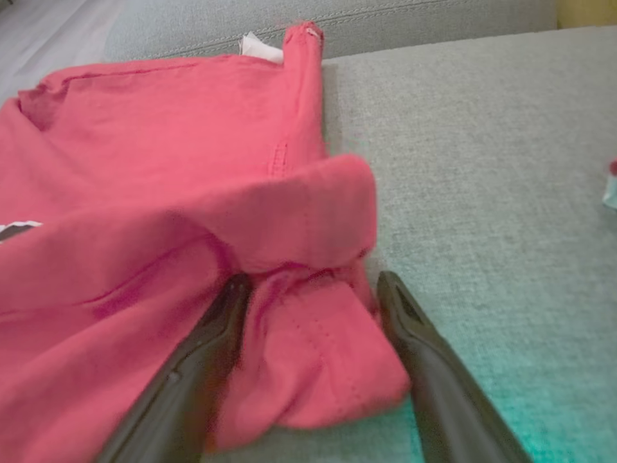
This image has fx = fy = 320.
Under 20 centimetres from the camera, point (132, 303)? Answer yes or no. Yes.
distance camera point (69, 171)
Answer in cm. Its depth is about 14.8 centimetres.
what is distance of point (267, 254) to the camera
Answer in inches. About 3.5 inches.
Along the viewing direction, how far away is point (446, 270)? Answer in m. Roughly 0.098 metres.
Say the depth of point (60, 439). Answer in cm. About 7.4 centimetres from the camera.
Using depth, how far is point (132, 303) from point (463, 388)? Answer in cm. Just about 9.1 centimetres.
